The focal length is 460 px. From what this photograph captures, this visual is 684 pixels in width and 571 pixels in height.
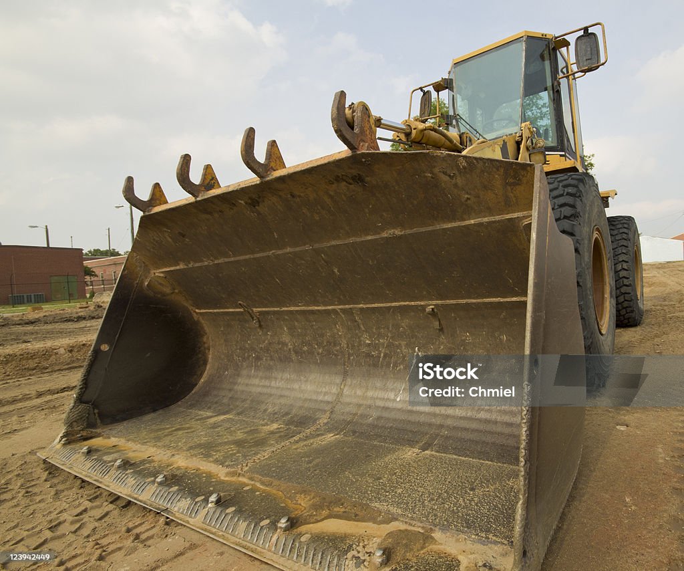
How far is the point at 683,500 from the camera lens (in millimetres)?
1814

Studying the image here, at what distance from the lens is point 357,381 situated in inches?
108

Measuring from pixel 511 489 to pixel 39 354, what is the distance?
22.6 feet

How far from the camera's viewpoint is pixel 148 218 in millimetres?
2795

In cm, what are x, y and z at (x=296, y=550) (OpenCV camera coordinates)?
(-15, 87, 152)

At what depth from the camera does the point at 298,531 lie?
5.27ft

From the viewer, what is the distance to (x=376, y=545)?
1.48 m

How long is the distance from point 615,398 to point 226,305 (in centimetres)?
280

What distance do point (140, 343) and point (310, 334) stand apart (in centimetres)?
117

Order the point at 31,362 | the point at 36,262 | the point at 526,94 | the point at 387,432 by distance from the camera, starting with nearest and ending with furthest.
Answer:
the point at 387,432 → the point at 526,94 → the point at 31,362 → the point at 36,262

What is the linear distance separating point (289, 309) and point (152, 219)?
100 cm

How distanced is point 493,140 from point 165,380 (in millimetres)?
3271

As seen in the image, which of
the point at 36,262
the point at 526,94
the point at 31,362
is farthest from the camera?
the point at 36,262

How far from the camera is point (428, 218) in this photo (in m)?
2.10

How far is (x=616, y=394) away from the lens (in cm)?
328

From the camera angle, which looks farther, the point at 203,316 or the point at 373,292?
the point at 203,316

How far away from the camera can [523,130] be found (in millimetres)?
3906

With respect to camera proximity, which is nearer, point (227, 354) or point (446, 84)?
point (227, 354)

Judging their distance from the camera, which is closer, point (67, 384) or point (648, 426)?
point (648, 426)

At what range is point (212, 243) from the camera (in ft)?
9.42

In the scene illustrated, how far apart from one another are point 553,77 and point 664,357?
2.78 meters

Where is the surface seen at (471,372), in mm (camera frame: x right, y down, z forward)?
(660, 445, 2359)

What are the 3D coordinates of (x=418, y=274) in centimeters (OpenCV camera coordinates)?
(40, -6, 239)
